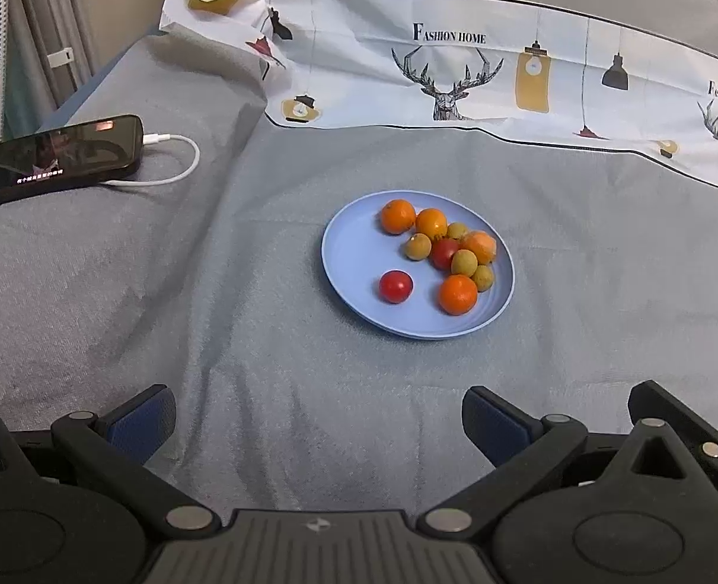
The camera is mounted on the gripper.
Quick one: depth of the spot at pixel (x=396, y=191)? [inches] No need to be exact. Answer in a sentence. Its depth is about 19 in.
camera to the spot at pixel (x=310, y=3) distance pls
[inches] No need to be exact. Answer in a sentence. The depth is 22 in.
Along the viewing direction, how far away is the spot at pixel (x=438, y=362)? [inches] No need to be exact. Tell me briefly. Somewhere near 15 in.
